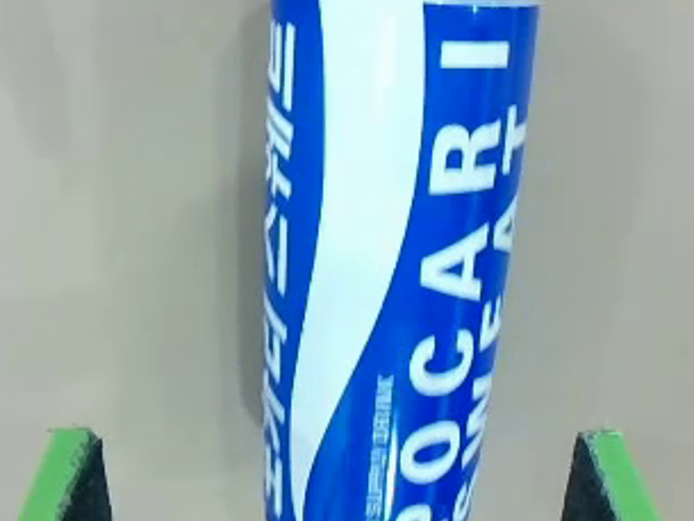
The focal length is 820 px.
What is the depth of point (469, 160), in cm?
14.4
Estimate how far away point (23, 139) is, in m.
0.18
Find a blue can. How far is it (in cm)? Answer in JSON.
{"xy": [399, 62], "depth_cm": 13.5}
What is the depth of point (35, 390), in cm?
20.2
